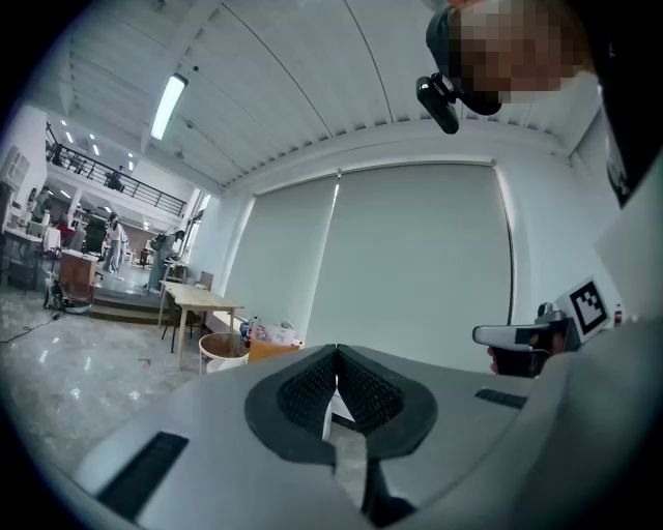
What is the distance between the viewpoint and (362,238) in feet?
4.862

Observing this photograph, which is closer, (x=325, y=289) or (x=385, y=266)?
(x=385, y=266)

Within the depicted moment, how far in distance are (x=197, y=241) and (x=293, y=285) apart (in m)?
3.380

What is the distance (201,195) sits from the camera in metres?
5.092

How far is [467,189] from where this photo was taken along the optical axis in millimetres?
1098

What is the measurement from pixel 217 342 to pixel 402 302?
6.219 feet

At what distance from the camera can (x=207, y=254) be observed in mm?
2657

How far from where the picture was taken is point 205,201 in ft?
15.058

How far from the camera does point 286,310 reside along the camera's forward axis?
1.744 meters

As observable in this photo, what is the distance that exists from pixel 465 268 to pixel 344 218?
4.010 feet

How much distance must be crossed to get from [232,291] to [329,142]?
258.9 centimetres

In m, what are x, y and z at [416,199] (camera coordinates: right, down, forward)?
(0.793, -0.643, 1.313)

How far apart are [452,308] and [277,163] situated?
8.998ft

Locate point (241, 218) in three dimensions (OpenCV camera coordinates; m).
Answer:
(-1.581, -0.834, 2.426)

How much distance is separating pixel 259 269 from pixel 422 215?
2069 millimetres

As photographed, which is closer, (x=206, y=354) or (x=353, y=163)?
(x=206, y=354)

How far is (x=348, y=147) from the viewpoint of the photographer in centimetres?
152.1

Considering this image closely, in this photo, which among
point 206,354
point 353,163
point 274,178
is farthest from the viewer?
point 274,178

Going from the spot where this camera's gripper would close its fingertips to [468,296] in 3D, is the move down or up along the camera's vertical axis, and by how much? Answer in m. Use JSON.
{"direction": "down", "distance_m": 0.176}

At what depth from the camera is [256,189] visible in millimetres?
2423

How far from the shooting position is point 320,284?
1.581m

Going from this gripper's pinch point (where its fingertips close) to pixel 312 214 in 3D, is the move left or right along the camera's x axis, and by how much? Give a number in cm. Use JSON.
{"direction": "left", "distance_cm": 26.3}

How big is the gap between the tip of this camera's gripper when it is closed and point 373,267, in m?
1.315

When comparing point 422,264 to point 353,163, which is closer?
point 422,264

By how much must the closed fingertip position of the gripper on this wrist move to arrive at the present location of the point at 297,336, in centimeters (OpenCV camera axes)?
(-39.6, 71.8, 150.3)

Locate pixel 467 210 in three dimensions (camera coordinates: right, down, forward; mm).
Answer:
(1178, -495, 1079)

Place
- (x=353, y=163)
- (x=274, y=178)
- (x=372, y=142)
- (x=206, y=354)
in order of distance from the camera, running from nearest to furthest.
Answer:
(x=206, y=354)
(x=372, y=142)
(x=353, y=163)
(x=274, y=178)
